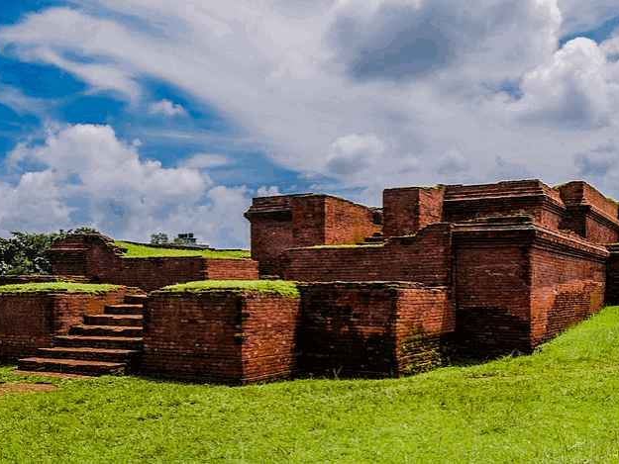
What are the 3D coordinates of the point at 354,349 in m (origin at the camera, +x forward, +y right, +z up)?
(7.89, 0.60, -1.59)

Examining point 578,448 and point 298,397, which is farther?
point 298,397

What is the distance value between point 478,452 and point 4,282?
11.7 m

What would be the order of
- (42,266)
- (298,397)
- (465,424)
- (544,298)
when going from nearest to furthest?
(465,424) → (298,397) → (544,298) → (42,266)

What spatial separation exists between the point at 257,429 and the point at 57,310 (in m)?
5.37

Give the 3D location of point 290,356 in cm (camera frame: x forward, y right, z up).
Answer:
(797, -25, -170)

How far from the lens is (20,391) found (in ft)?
23.9

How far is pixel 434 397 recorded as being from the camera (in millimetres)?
6294

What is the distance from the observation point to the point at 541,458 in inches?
169

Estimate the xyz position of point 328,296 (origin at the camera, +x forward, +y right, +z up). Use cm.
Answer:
(814, 26, -90)

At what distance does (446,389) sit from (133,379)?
13.0 feet

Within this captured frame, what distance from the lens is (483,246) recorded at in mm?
8967

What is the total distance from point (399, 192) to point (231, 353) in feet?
19.0

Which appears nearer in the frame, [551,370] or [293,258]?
[551,370]

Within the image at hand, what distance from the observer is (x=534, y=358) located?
323 inches

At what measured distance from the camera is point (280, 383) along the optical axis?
746 cm

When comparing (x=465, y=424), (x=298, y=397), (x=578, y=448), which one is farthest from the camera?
(x=298, y=397)

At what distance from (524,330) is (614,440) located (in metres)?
4.20

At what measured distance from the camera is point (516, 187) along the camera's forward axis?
1221 cm

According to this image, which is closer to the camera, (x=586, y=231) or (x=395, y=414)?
(x=395, y=414)

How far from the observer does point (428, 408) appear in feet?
19.3

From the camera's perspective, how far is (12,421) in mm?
5853

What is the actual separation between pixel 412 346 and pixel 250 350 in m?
2.24
